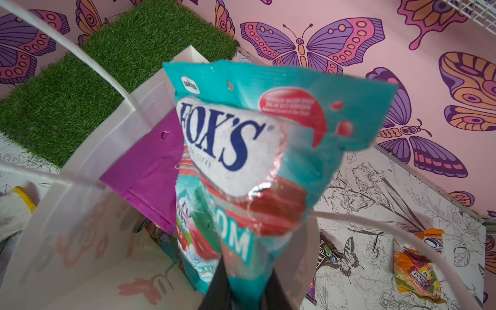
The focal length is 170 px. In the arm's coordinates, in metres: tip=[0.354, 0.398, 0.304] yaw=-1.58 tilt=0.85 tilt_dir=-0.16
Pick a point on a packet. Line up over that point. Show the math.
Packet: at (247, 155)
Where the gripper would land: (220, 231)
Error right in the image ≈ -0.007 m (measured parallel to the ground, though from here the point appears right of the landing spot)
Error up in the image ≈ 0.036 m
Image right, in the arm's axes = (cos(yaw), sin(yaw)) = (cos(-1.58), sin(-1.58)) = (-0.009, -1.000)
Image up, in the arm's axes = (-sin(yaw), cos(yaw)) = (1.000, -0.009)
Move = error right × image right + error up × image up = -0.007 × (-0.009, -1.000) + 0.036 × (1.000, -0.009) = (0.036, 0.007) m
New position = tip + move = (0.354, 0.398) + (0.036, 0.007) = (0.390, 0.405) m
Distance to move = √(0.036² + 0.007²) = 0.037 m
Lined up before the move (within 0.02 m)? 0.037 ≥ 0.02, so no
